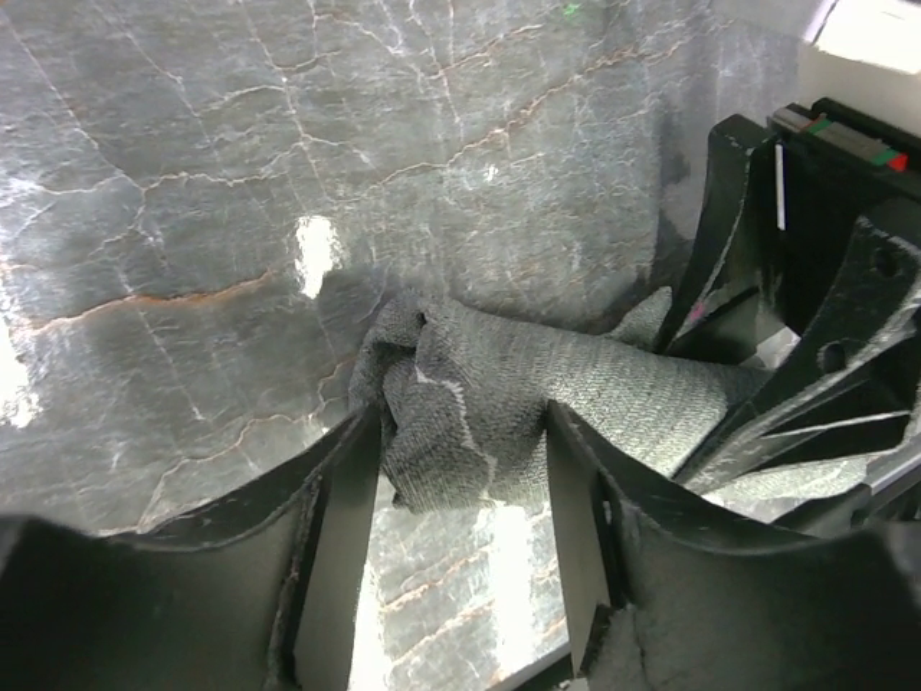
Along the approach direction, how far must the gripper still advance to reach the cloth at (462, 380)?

0.9 cm.

